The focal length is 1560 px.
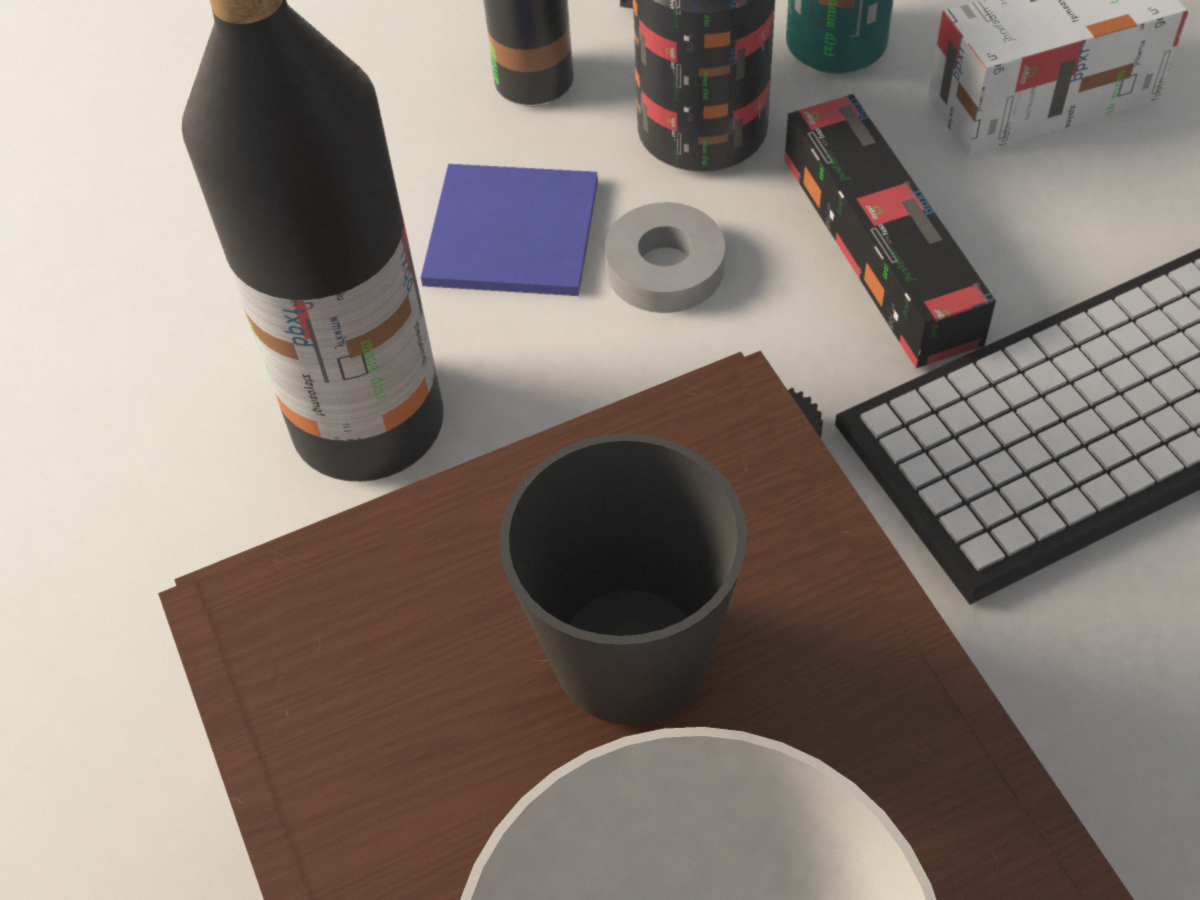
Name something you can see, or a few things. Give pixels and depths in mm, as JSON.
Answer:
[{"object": "cup", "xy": [625, 569], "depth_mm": 569}, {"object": "tile", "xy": [511, 230], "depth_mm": 955}]

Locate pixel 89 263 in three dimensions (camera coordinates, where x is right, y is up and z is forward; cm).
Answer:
(-31.6, 11.6, 96.7)

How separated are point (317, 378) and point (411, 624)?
0.243 metres

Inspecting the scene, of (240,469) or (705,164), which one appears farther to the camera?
(705,164)

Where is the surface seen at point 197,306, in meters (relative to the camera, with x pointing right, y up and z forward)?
(-0.243, 0.087, 0.943)

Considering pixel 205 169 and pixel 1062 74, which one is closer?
pixel 205 169

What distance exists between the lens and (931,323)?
860 mm

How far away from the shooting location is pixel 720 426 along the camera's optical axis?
24.55 inches

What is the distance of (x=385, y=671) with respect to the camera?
56.8 centimetres

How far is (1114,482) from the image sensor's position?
82.5 centimetres

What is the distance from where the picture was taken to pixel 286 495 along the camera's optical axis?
86.1 cm

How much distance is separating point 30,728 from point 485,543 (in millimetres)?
326

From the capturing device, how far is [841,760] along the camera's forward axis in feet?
1.773

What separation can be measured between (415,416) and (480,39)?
347 mm

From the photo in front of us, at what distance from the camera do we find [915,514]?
0.820 metres

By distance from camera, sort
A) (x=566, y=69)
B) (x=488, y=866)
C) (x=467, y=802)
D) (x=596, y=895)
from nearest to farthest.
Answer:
(x=488, y=866) < (x=596, y=895) < (x=467, y=802) < (x=566, y=69)

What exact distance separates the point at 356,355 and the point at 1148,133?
53.7 cm

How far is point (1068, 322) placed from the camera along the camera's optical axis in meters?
0.884
